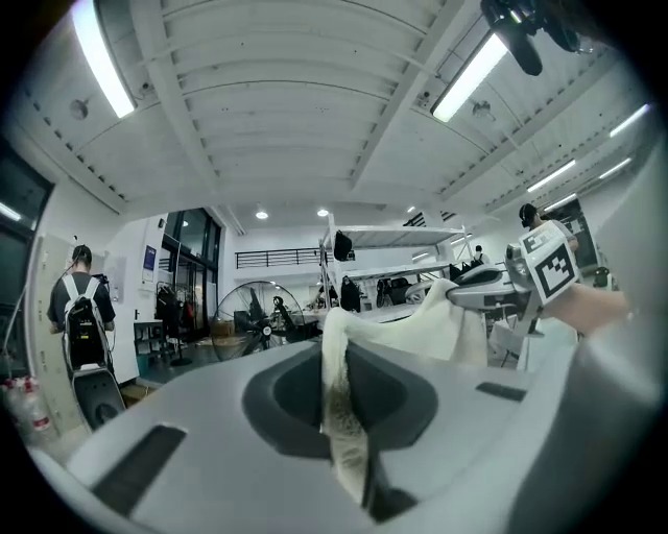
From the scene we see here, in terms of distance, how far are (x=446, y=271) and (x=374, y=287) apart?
4.166m

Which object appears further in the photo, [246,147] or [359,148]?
[359,148]

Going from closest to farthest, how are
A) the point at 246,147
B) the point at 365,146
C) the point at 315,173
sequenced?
the point at 246,147 < the point at 365,146 < the point at 315,173

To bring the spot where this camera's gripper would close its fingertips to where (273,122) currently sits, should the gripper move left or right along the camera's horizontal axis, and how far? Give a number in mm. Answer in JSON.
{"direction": "left", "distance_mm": 589}

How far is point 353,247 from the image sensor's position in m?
2.067

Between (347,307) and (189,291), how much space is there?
493.3cm

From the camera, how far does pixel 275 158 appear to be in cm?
161.7

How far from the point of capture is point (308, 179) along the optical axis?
6.713 ft

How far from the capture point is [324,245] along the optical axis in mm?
1917

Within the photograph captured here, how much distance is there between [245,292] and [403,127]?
2.268 meters

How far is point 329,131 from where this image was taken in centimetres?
139.3

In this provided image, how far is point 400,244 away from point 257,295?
1957 millimetres

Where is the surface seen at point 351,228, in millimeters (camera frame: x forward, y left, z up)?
(1428, -161, 322)

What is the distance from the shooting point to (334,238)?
1.359 metres

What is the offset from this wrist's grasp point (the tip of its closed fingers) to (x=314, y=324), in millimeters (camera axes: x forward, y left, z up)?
(2398, 324, -966)

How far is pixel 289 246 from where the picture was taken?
7.415 meters

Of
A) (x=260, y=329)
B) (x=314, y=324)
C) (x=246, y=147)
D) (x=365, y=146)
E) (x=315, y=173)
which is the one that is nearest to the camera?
(x=260, y=329)

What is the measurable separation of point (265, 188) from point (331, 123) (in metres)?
1.141

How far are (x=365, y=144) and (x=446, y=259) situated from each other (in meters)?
2.086

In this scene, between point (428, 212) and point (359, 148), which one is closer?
point (359, 148)

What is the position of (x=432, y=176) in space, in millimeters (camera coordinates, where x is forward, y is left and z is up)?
(2204, -1666, 1469)

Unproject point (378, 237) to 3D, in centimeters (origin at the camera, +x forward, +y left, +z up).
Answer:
(175.0, -51.0, 30.3)

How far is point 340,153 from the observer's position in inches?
67.38

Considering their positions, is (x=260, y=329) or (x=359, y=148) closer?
(x=260, y=329)

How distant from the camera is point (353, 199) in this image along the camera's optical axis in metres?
2.312

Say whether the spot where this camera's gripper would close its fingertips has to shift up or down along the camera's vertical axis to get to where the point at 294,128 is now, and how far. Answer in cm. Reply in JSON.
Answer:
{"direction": "up", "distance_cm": 143.5}

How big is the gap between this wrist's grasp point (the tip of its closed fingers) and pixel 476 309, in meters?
0.213
